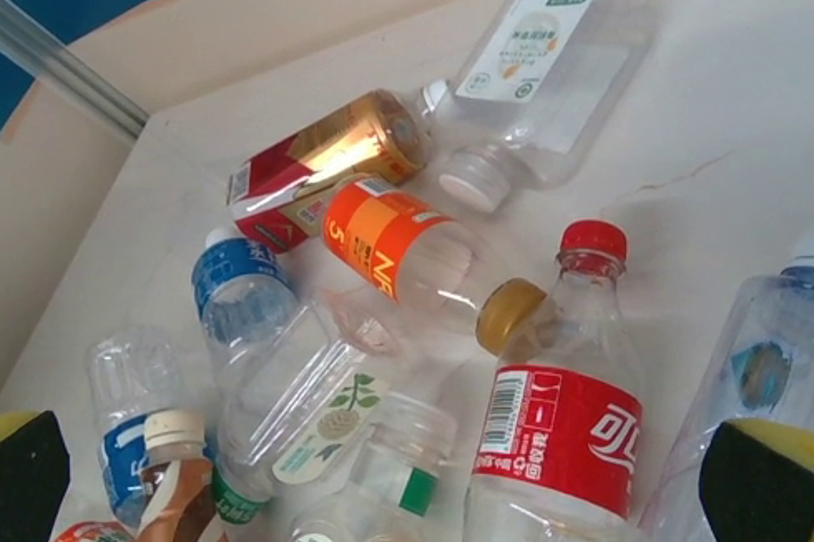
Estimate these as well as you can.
If the blue-capped bottle seen at (x=246, y=298) were pushed sideways until it fit snugly against the orange-label bottle seen at (x=374, y=221), which way would it travel in the photo, right or left?
right
From the camera's spot, on which side of the orange-label bottle seen at (x=374, y=221) should I tell someone to look for the blue-capped bottle seen at (x=246, y=298), left or right?
left
